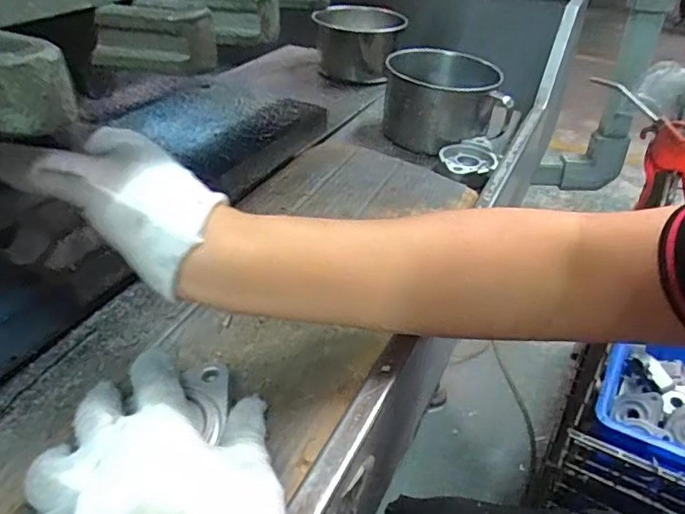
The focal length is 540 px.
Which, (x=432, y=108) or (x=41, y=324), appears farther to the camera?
(x=432, y=108)

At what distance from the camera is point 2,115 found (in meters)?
0.200

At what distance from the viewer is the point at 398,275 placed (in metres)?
0.307

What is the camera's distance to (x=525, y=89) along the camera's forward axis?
1.152m

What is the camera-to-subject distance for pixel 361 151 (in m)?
0.582

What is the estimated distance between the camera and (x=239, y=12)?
29.5 centimetres

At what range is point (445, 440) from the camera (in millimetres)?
1318

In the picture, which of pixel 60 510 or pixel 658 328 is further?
pixel 658 328

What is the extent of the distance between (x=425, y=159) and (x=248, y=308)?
40.5 centimetres

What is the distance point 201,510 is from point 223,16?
0.790ft

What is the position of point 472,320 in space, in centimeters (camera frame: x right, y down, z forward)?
(8.0, 3.9, 32.8)

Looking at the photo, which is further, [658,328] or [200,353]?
[200,353]

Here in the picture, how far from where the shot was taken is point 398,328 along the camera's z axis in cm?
32.9

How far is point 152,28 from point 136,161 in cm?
6.3

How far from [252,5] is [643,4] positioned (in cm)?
99.5

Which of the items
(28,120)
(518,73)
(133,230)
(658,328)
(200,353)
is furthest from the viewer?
(518,73)

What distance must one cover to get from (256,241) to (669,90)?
1.055 metres

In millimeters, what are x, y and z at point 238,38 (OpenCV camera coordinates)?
(-57, -119, 302)

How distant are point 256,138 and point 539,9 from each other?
0.666 m

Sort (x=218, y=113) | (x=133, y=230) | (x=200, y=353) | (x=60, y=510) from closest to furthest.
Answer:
(x=60, y=510) → (x=133, y=230) → (x=200, y=353) → (x=218, y=113)

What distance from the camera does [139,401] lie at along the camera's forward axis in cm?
27.6

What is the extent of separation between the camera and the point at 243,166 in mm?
528

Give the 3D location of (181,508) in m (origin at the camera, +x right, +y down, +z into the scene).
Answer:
(-0.062, 0.098, 0.217)
